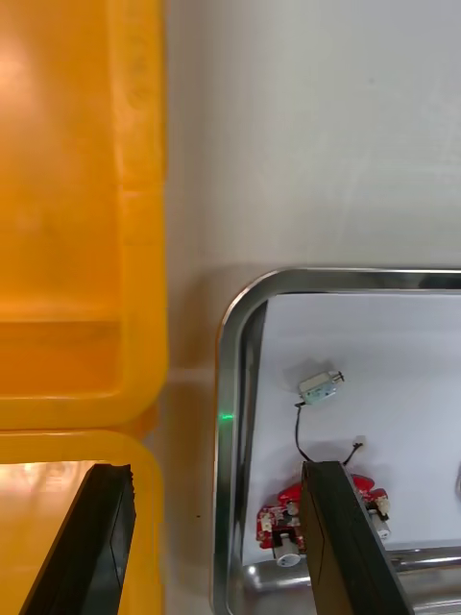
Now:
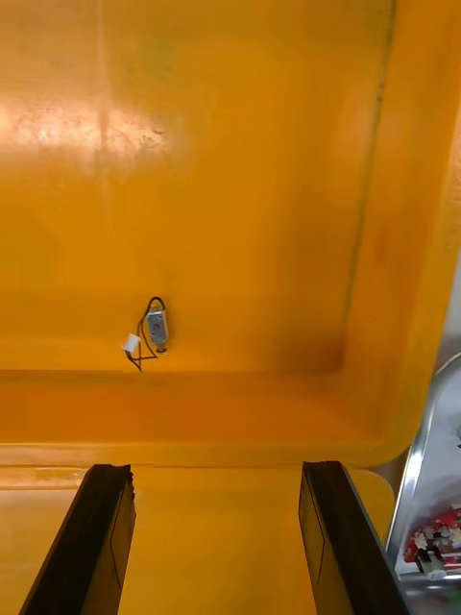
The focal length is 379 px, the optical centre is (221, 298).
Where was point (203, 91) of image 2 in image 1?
out of view
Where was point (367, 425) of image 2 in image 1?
[113, 372]
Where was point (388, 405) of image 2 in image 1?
[119, 341]
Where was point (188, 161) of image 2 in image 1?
out of view
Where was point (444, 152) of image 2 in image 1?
out of view
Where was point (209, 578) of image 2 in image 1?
[23, 587]
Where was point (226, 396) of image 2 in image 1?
out of view
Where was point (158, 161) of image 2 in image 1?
out of view
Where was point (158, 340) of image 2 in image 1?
out of view
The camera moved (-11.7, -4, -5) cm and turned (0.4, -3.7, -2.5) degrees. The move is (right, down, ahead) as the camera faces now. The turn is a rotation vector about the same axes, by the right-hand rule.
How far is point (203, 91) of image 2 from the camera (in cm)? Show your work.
Match in image 1: out of view, so can't triangulate
Estimated depth ≈ 20.2 cm
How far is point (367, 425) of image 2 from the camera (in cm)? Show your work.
Match in image 1: (113, 372)
Lens distortion: small
Without the rotation = (113, 372) rotated by (-0.4, 3.7, 2.5) degrees = (136, 369)
Disparity in x = 136 - 367 = -231 px
Pixels from centre = 136 - 221 = -85 px
Depth = (focal length · move right - pixels from centre · move ahead) / disparity = (379 · (-11.7) - (-85) · (-5)) / (-231) = (-4434.3 - 425) / (-231) = -4859.3 / (-231) = 21.0 cm
